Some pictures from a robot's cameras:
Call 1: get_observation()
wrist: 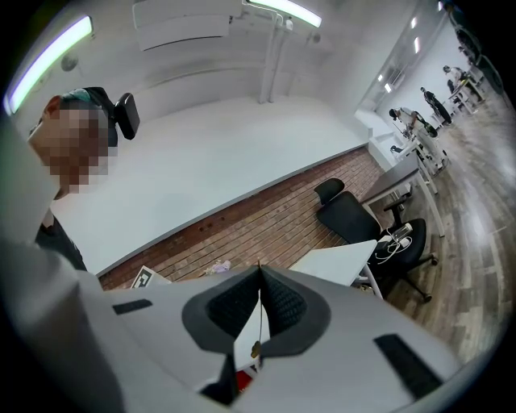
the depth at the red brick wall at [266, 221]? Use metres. 1.05 m
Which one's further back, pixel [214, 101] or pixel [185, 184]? pixel [214, 101]
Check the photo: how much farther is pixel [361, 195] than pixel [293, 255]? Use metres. 0.45 m
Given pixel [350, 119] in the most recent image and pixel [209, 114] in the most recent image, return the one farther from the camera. pixel [350, 119] in the most recent image
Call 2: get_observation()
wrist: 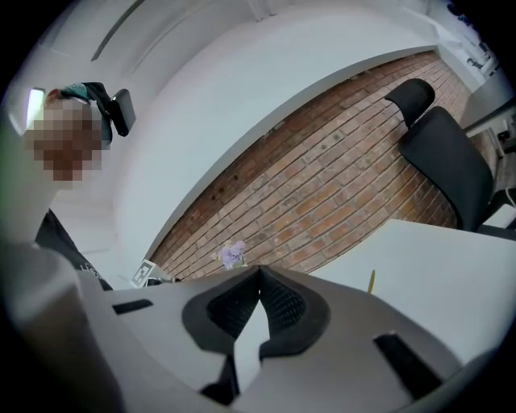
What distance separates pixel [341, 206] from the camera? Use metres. 0.49 m
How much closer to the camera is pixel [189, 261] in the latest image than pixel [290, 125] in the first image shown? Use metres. 0.65 m
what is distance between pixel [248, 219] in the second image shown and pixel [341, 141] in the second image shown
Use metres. 0.62 m
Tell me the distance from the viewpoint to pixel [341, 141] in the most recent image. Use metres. 0.49 m
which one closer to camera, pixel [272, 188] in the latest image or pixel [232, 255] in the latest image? pixel [232, 255] in the latest image
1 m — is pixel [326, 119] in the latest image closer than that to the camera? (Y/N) Y
